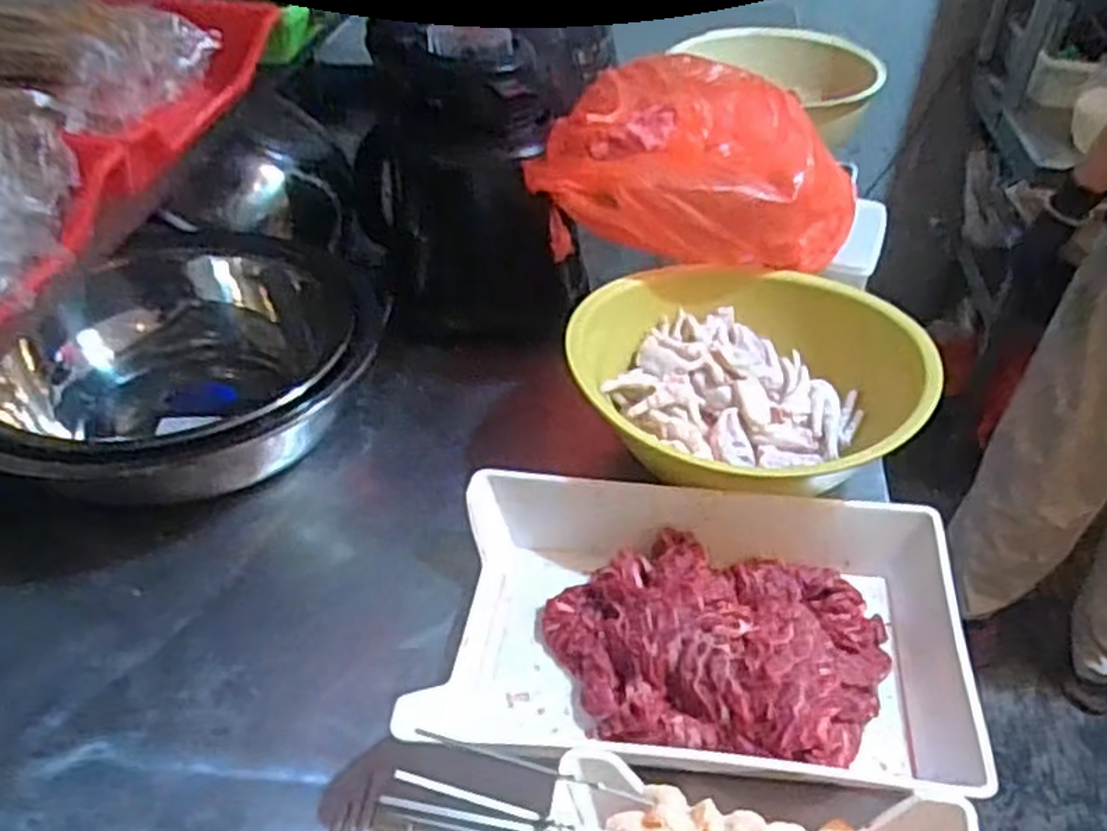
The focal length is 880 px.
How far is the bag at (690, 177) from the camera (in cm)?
87.9
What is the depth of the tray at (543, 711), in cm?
67.3
